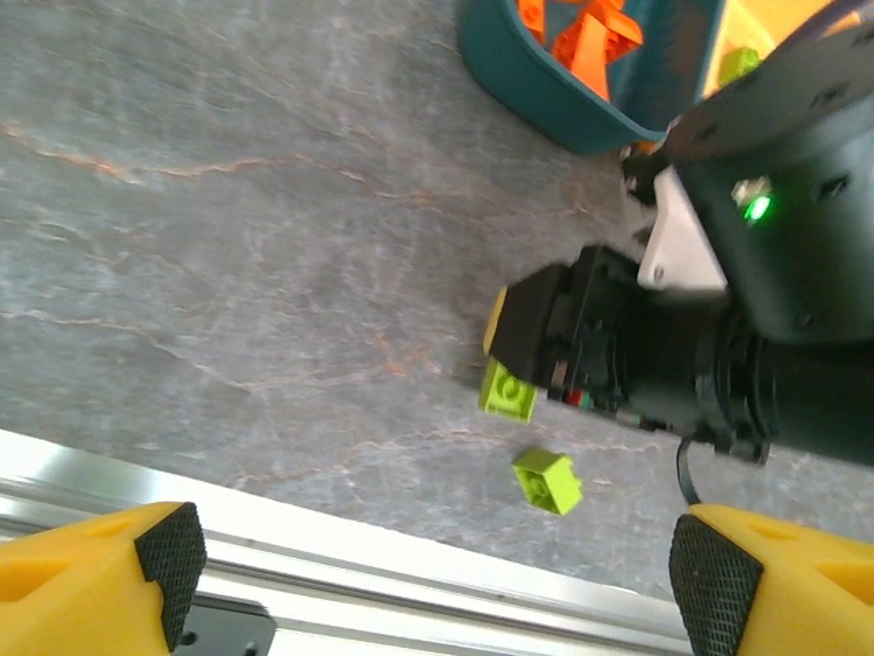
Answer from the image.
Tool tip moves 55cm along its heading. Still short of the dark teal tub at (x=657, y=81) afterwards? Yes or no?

No

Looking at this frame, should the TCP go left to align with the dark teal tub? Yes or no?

No

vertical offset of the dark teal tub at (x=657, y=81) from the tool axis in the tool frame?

Up: 6.6cm

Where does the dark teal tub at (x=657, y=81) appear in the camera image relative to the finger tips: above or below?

Above

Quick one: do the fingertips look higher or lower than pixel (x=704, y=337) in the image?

Lower

